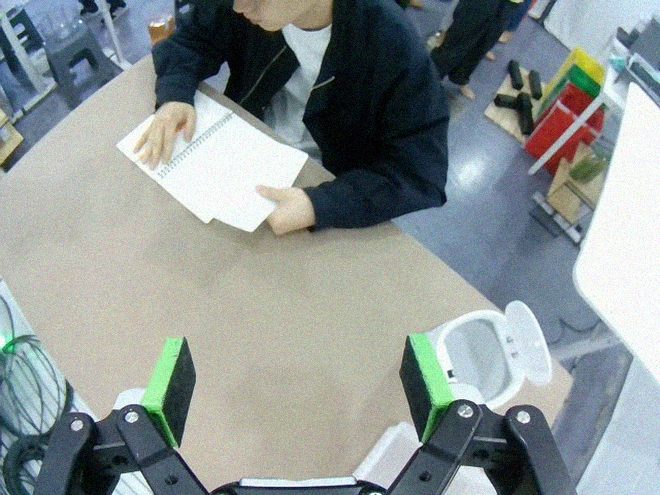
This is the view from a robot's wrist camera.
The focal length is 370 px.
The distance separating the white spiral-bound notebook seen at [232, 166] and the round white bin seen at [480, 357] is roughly 54.3 cm.
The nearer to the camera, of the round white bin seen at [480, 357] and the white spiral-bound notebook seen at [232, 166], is the round white bin.
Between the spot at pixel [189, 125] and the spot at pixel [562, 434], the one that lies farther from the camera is the spot at pixel [562, 434].
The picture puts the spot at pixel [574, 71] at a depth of 175.8 cm.
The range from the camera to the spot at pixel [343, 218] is 61.1 cm.
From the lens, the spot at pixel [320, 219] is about 60.0 cm away.
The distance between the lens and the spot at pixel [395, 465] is 51.6 cm.
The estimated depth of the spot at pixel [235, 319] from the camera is 57.6 cm.
